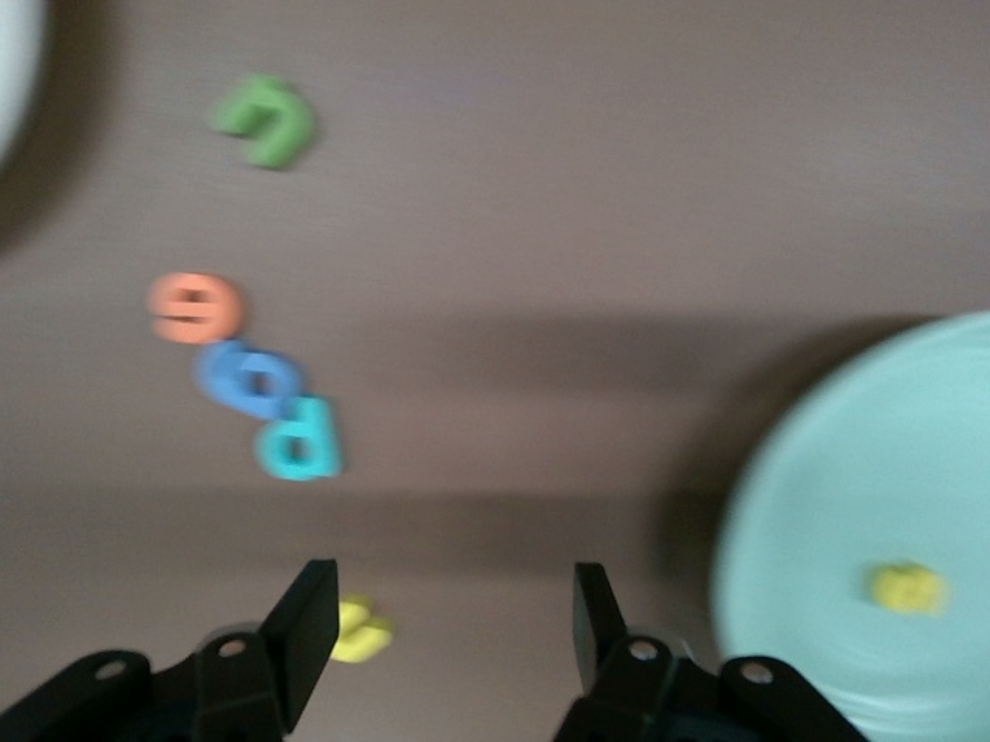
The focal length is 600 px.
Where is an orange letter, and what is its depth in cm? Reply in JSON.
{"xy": [197, 308], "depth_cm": 21.2}
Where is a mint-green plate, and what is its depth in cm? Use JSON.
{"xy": [868, 479], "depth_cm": 23.6}
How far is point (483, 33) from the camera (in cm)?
20.5
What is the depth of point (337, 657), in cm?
24.6
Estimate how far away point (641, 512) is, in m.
0.243
